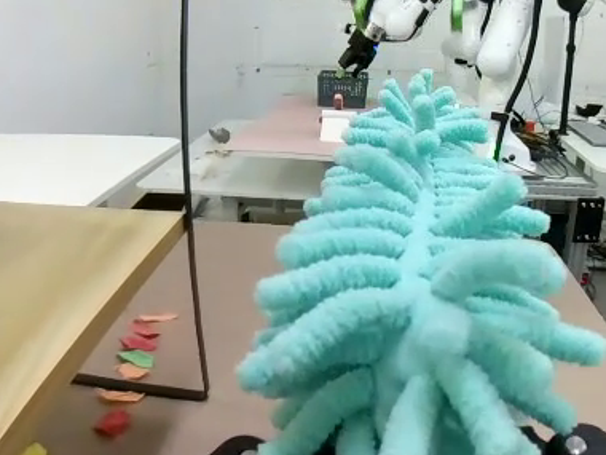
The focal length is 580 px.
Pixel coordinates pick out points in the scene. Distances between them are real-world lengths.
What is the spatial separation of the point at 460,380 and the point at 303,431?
0.095 feet

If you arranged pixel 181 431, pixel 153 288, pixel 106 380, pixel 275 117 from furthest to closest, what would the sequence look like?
1. pixel 275 117
2. pixel 153 288
3. pixel 106 380
4. pixel 181 431

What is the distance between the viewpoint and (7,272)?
11.92 inches

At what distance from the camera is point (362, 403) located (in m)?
0.095

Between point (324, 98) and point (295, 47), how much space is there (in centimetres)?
96.5

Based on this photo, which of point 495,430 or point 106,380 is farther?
point 106,380

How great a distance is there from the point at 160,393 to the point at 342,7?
291.3cm

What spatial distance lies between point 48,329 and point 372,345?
0.207 meters

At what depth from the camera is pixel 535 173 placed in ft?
5.437

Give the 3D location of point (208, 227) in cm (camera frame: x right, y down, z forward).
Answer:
(-13.2, 0.1, 79.3)

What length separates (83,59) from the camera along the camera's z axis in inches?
88.13

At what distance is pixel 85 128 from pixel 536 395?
2495mm

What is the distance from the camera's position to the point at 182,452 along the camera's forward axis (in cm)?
39.6

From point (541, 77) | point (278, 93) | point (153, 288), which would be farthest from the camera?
point (278, 93)

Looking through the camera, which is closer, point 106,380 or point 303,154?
point 106,380

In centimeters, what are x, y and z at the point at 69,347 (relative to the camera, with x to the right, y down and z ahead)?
(-10.4, 5.3, 23.9)

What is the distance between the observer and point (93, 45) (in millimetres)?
2289

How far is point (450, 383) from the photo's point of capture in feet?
0.279

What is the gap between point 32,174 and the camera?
1071 millimetres

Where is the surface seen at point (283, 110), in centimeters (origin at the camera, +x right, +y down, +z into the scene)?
(-8.4, -45.8, 225.7)

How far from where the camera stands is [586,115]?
2371 millimetres

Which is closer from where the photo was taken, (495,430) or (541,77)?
(495,430)
